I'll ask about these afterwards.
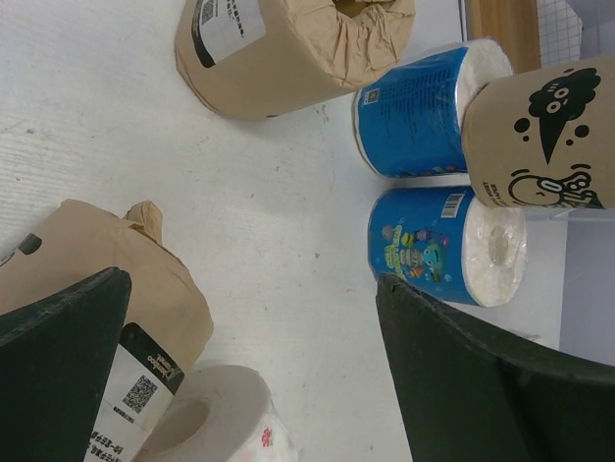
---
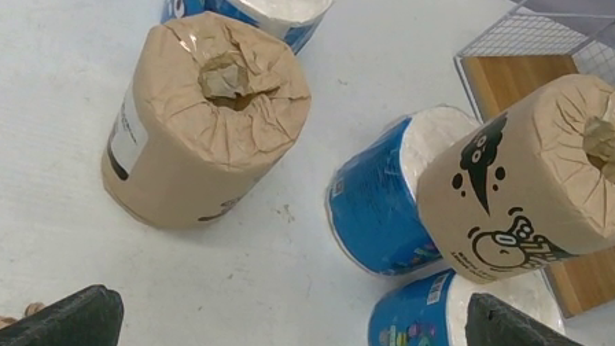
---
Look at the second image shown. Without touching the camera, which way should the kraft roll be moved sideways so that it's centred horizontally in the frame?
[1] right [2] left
1
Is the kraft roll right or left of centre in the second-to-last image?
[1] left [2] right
2
